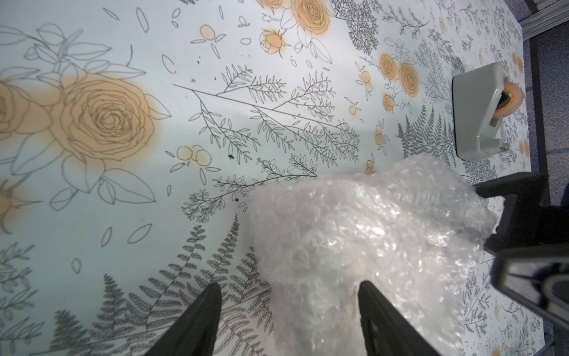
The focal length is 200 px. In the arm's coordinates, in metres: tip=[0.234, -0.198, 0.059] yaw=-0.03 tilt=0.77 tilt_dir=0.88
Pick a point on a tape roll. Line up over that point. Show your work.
Tape roll: at (512, 89)
Going straight down, the gripper lands at: (254, 265)
Error right in the image: about 0.322 m
Error up in the image: about 0.172 m
Image right, in the arm's axes = (cos(yaw), sin(yaw)) = (cos(-0.03), sin(-0.03)) = (1.000, -0.030)
Image up, in the arm's axes = (-sin(yaw), cos(yaw)) = (0.030, 1.000)
Move = error right * image right + error up * image up = 0.322 * (1.000, -0.030) + 0.172 * (0.030, 1.000) = (0.327, 0.162) m
Goal = tip + move = (0.234, -0.198) + (0.327, 0.162) = (0.561, -0.036) m
Distance to move = sqrt(0.327^2 + 0.162^2) = 0.365 m
Lined up already (within 0.02 m)? 0.365 >= 0.02, so no
